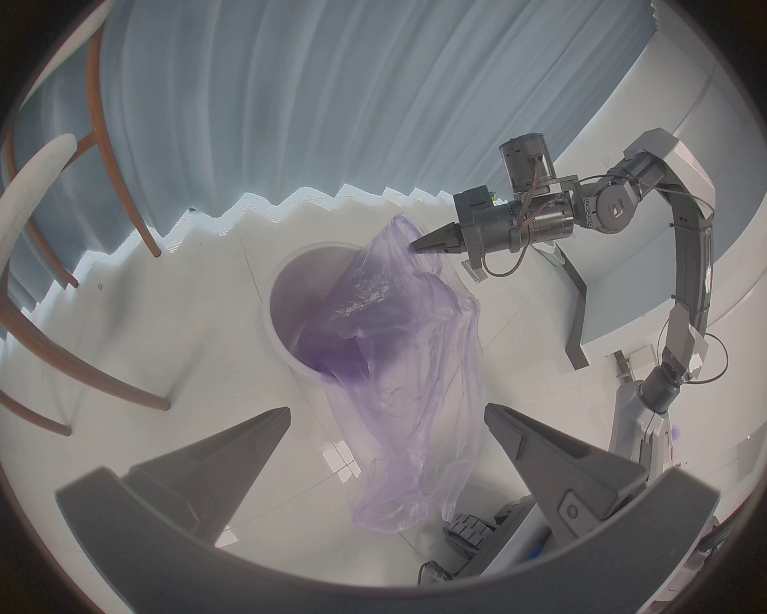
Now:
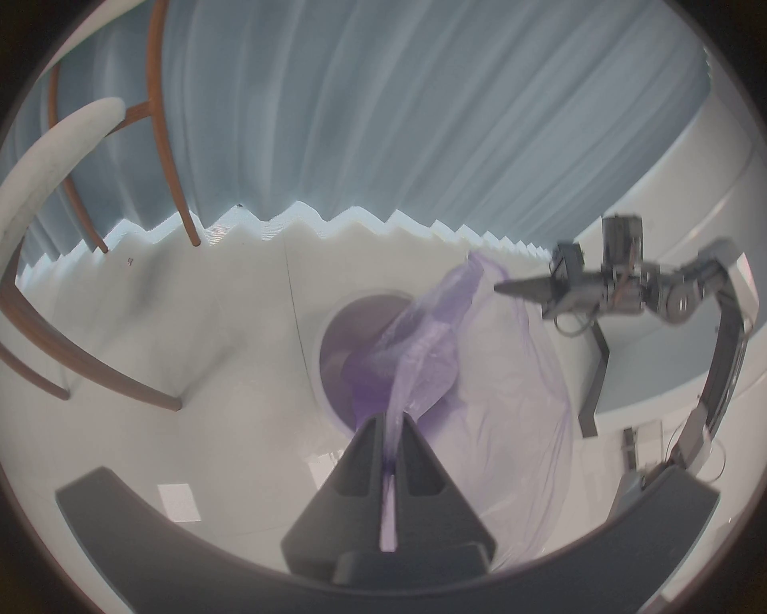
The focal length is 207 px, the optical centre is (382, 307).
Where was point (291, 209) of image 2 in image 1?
[240, 201]
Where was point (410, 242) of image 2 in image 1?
[363, 212]
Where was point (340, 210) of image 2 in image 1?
[288, 193]
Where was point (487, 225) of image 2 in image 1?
[440, 183]
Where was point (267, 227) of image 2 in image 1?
[220, 223]
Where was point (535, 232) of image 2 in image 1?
[490, 181]
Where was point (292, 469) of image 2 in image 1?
[283, 443]
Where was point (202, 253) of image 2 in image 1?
[164, 261]
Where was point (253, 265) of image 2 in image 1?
[213, 261]
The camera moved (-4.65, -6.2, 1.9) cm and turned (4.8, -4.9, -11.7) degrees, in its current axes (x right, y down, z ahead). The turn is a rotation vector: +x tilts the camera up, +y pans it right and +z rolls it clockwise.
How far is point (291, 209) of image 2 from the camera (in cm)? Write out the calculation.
Same point in image 1: (240, 201)
Lens distortion: too large to triangulate
Depth ≈ 63.7 cm
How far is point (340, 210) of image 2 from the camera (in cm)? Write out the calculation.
Same point in image 1: (288, 193)
Lens distortion: too large to triangulate
Depth ≈ 64.7 cm
